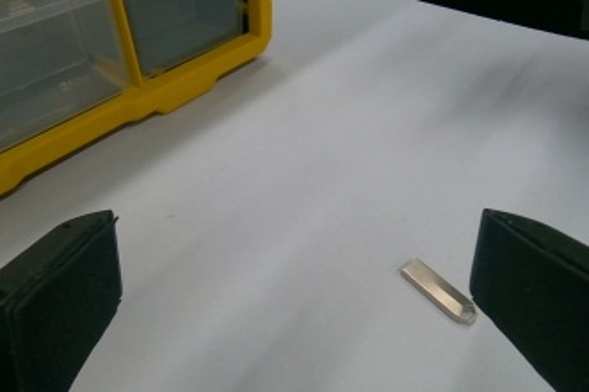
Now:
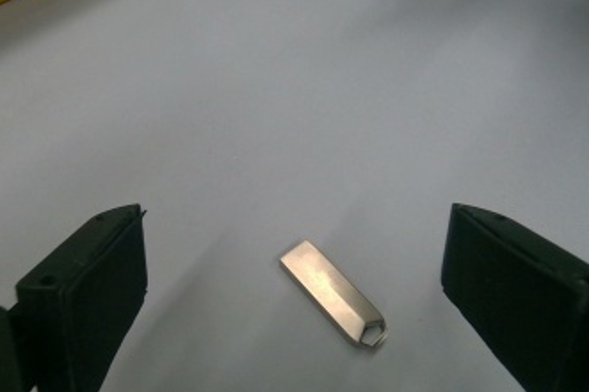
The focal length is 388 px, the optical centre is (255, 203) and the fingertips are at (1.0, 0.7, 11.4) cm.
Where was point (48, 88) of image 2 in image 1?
[227, 161]
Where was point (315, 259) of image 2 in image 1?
[426, 270]
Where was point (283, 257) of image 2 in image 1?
[404, 268]
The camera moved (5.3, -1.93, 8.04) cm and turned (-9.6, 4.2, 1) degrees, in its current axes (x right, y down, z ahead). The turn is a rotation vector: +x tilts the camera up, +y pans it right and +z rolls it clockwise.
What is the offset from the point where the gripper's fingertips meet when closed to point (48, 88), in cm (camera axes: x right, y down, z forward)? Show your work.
Match in image 1: (227, 161)
Lens distortion: small
Corrected for the turn = (227, 161) rotated by (9.6, -4.2, -1) degrees = (195, 93)
Disparity in x = 195 − 48 = 147 px
Pixels from centre = 195 − 255 = -60 px
Depth = (focal length × move right − pixels from centre × move ahead) ÷ disparity = (388 × 5.3 − (-60) × 8.04) ÷ 147 = (2056.4 − (-482.4)) ÷ 147 = 2538.8 ÷ 147 = 17.3 cm
Right of the camera = (x − centre x) × depth ÷ focal length = (48 − 255) × 17.3 ÷ 388 = -9.2 cm
Down from the camera = (y − centre y) × depth ÷ focal length = (88 − 203) × 17.3 ÷ 388 = -5.1 cm
From the fingertips = (right, down, depth) − fingertips = (-9.2, -5.1, 17.3) − (1.0, 0.7, 11.4) = (-10.2, -5.8, 5.9) cm
If I closed now, would that point be between the fingertips? no
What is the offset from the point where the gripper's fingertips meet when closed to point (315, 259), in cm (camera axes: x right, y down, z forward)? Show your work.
Match in image 1: (426, 270)
Lens distortion: small
Corrected for the turn = (426, 270) rotated by (9.6, -4.2, -1) degrees = (391, 201)
Disparity in x = 391 − 315 = 76 px
Pixels from centre = 391 − 255 = 136 px
Depth = (focal length × move right − pixels from centre × move ahead) ÷ disparity = (388 × 5.3 − 136 × 8.04) ÷ 76 = (2056.4 − 1093.44) ÷ 76 = 962.96 ÷ 76 = 12.7 cm
Right of the camera = (x − centre x) × depth ÷ focal length = (315 − 255) × 12.7 ÷ 388 = 2.0 cm
Down from the camera = (y − centre y) × depth ÷ focal length = (259 − 203) × 12.7 ÷ 388 = 1.8 cm
From the fingertips = (right, down, depth) − fingertips = (2.0, 1.8, 12.7) − (1.0, 0.7, 11.4) = (1.0, 1.1, 1.3) cm
If I closed now, would that point be between the fingertips? maybe
